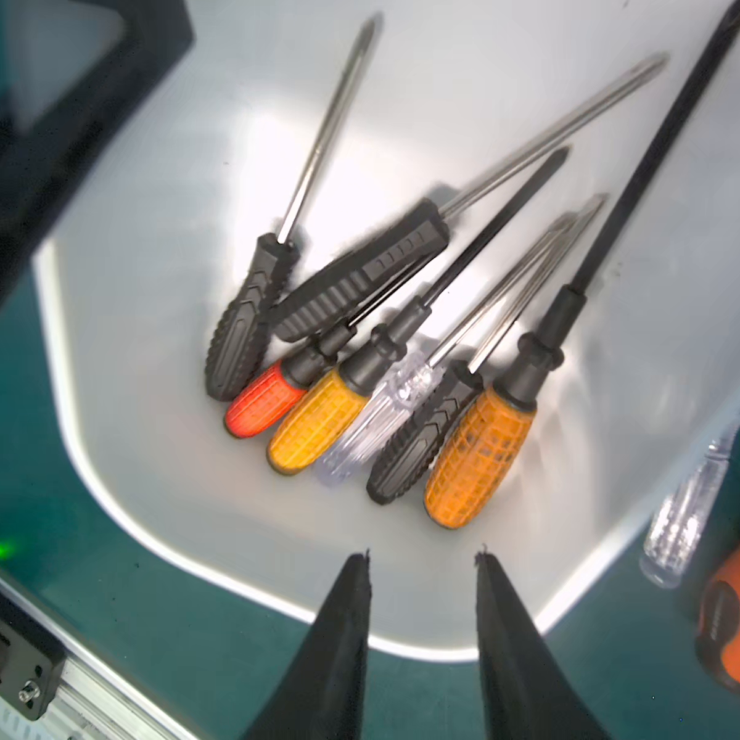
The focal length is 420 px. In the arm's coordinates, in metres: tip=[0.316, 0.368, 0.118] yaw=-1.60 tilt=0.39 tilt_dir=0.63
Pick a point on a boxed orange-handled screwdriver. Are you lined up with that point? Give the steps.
Boxed orange-handled screwdriver: pixel (481, 456)
Going straight down, the gripper lands at: (467, 476)
Error right in the image ≈ 0.005 m
Error up in the image ≈ 0.008 m
Image right, in the arm's axes = (cos(yaw), sin(yaw)) = (cos(-1.60), sin(-1.60)) = (-0.029, -1.000)
Image up, in the arm's axes = (-sin(yaw), cos(yaw)) = (1.000, -0.029)
Move = error right × image right + error up × image up = 0.005 × (-0.029, -1.000) + 0.008 × (1.000, -0.029) = (0.008, -0.005) m
Target = tip + move = (0.316, 0.368) + (0.008, -0.005) = (0.324, 0.363) m
Length of the move = √(0.008² + (-0.005)²) = 0.009 m
Lined up (within 0.02 m)? 0.009 < 0.02, so yes
